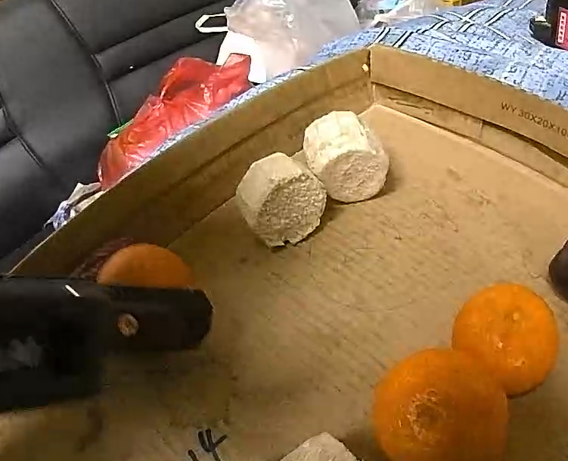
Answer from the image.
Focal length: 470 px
Depth-wise, pixel (470,187) exceeds pixel (393,298) by 4cm.
Pixel (543,185) appears at a camera distance of 19cm.
From where the picture was taken, pixel (145,276) is about 15cm away.
The shallow cardboard box @ (541,125) lies at roughly 19cm from the camera.
The range from the camera to pixel (361,354) is 15cm.
From where the picture was taken, pixel (302,298) is about 17cm away.
The estimated depth of pixel (235,292) from the camera is 17cm.
